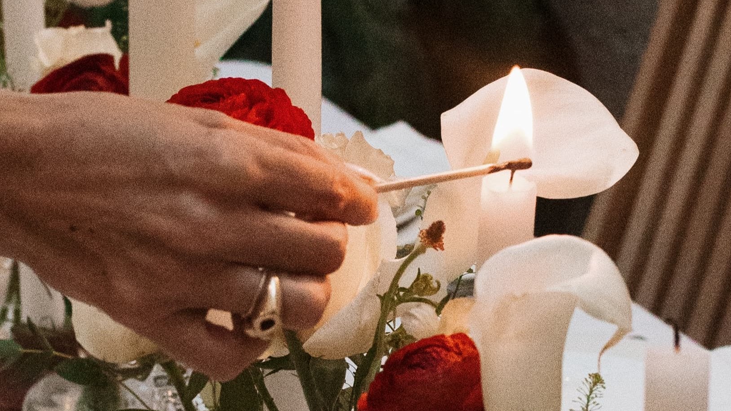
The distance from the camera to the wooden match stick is 954 mm.
